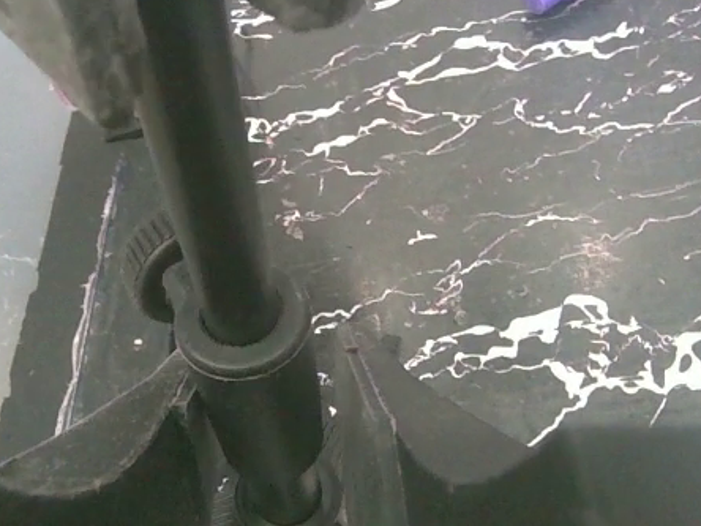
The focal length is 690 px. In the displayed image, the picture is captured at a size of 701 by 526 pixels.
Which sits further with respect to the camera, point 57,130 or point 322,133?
point 57,130

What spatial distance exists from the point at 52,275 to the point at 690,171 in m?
0.408

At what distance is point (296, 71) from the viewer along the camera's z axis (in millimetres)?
516

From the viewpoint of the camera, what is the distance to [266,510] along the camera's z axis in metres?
0.139

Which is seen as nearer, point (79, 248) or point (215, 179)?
point (215, 179)

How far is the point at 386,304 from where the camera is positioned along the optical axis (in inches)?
15.10

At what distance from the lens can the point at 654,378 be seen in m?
0.322

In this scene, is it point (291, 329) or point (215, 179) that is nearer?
point (215, 179)

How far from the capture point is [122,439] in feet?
0.278

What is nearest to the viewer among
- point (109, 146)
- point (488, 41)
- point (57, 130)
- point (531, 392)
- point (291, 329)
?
point (291, 329)

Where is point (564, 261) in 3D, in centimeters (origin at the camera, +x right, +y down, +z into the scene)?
(11.0, -0.1, 36.5)

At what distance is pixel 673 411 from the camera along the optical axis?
1.023 ft

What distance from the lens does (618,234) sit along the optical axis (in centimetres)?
36.4

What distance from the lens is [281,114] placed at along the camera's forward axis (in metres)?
0.494

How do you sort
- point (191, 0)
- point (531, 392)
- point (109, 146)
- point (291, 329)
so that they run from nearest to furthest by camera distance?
point (191, 0) → point (291, 329) → point (531, 392) → point (109, 146)

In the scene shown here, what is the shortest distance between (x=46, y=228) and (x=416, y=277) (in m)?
0.295

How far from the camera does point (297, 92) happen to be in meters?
0.501

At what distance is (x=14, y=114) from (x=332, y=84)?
319 millimetres

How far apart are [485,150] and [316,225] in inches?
4.40

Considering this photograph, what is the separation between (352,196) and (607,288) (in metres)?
0.159

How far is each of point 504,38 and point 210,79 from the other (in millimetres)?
433

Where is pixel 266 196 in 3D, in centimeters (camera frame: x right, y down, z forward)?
(-5.8, -4.4, 45.5)

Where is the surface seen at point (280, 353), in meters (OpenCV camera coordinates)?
(-0.012, 0.015, 0.111)
